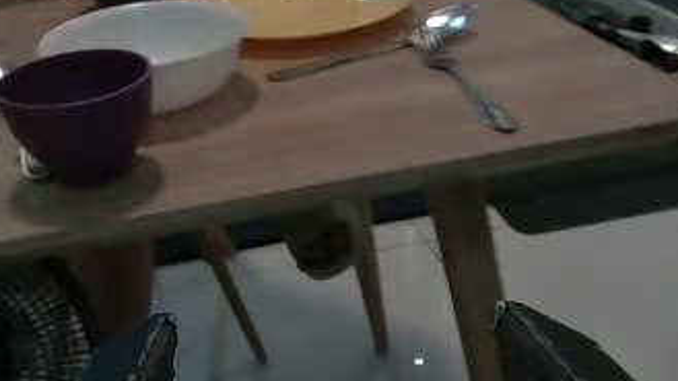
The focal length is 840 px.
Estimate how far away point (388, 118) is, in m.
0.601
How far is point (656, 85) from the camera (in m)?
0.611
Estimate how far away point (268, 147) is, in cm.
58.0
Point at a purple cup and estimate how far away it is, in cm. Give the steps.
Location: (91, 118)
Edge pixels: (5, 118), (147, 118)
Apparent span = 147 − 5 = 142 px
Physical span ≈ 8.6 cm
Distance from the camera = focal length × physical span / apparent span = 840 × 8.6 / 142 = 50.9 cm
